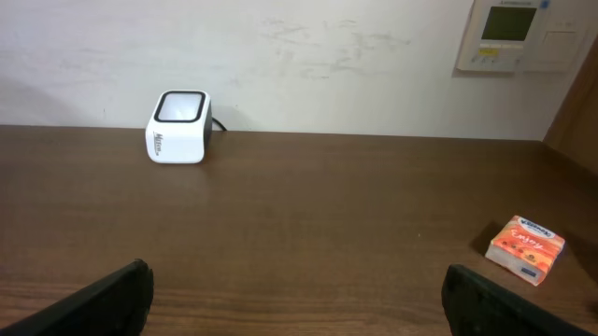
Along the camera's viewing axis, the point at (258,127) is 24.6 in out.
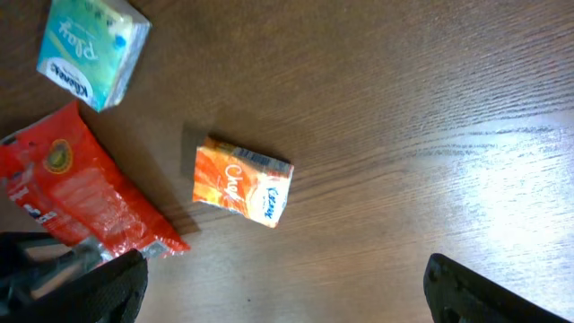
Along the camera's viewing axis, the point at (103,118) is 9.7 in out.
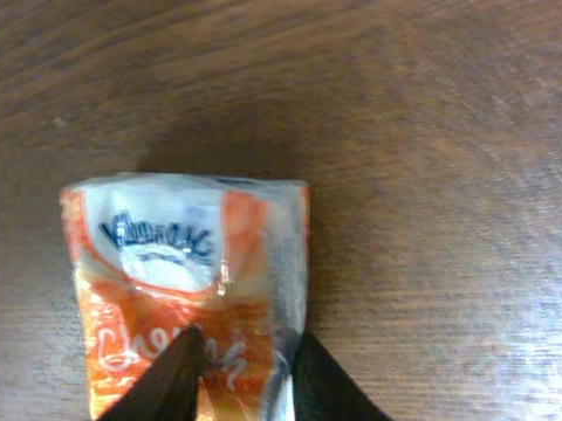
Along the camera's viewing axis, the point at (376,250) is 3.7 in out.
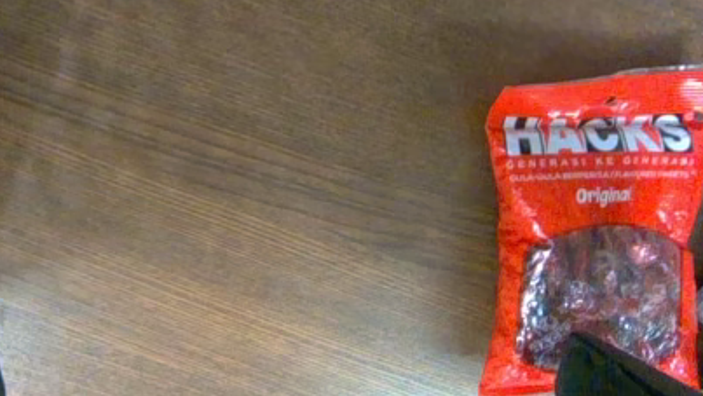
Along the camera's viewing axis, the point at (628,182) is 11.0 in out.
